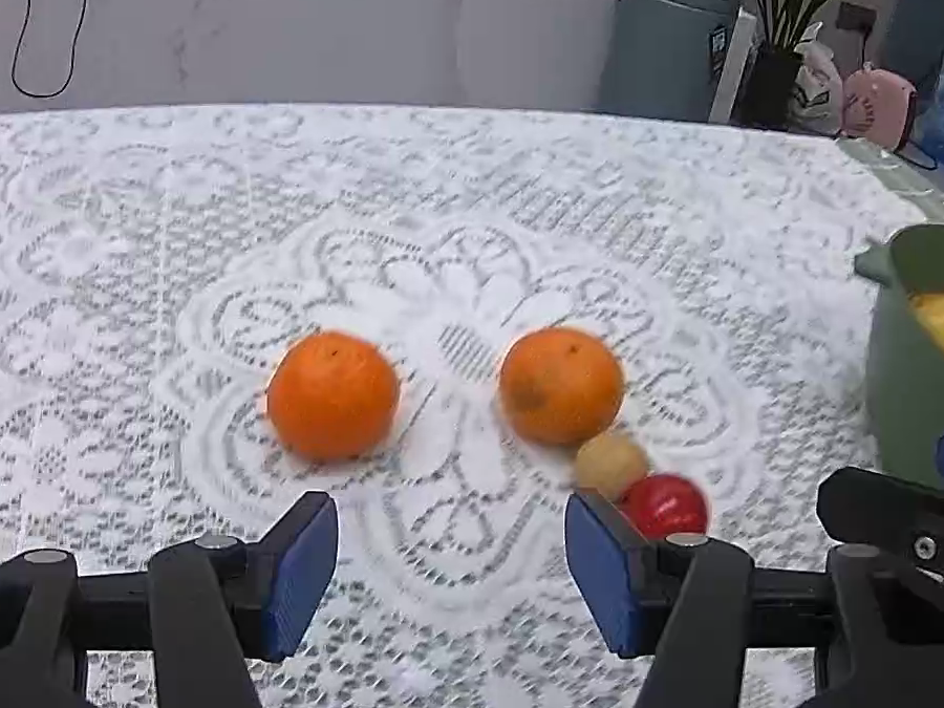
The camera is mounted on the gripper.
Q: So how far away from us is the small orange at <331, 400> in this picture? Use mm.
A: About 262 mm.
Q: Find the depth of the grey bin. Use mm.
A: About 1445 mm.
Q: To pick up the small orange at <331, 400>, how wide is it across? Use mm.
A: About 44 mm.
